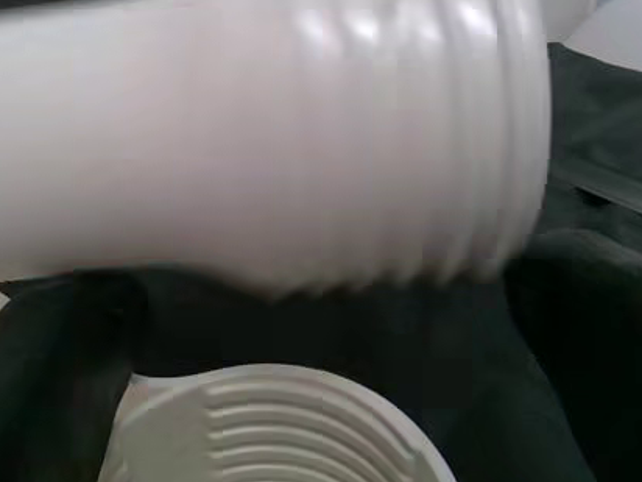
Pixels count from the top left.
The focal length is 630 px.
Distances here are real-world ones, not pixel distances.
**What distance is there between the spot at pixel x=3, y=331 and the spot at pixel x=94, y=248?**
0.014 m

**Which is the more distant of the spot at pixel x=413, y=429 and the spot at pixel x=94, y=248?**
The spot at pixel x=413, y=429

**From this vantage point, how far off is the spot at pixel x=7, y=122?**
0.067 m

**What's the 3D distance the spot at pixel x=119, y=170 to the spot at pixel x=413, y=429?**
0.068 m

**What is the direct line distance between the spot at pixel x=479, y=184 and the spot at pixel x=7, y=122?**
0.053 m

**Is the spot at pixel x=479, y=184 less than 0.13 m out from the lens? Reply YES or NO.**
YES

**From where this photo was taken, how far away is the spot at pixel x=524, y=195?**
0.074 m

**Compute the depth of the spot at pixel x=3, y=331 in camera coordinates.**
0.068 m

